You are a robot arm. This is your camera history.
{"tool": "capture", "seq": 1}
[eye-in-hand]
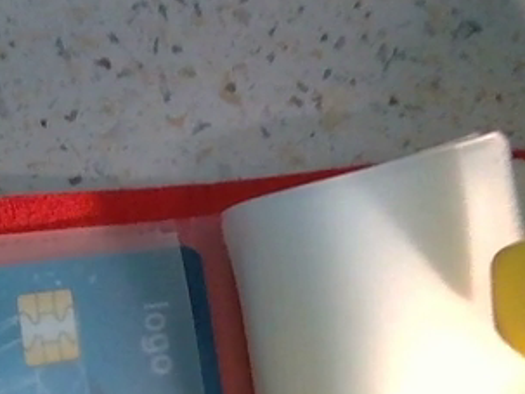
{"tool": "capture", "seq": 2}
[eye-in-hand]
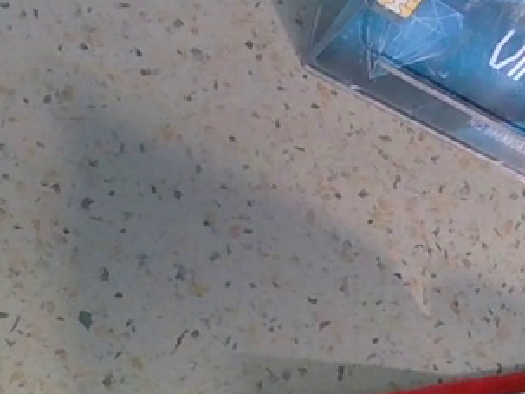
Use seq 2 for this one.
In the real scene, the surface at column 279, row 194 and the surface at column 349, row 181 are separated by 24 millimetres, point to point.
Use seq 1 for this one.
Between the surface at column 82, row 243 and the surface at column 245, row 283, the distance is 28 millimetres.
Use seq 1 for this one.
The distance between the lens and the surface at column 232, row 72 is 127 millimetres.
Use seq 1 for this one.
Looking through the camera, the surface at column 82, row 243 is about 112 millimetres away.
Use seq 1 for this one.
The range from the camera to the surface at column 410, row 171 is 115 millimetres.
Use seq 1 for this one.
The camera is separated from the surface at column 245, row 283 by 115 millimetres.
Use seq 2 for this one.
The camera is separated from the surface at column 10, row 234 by 158 millimetres.
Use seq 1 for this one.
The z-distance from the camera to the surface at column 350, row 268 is 110 millimetres.
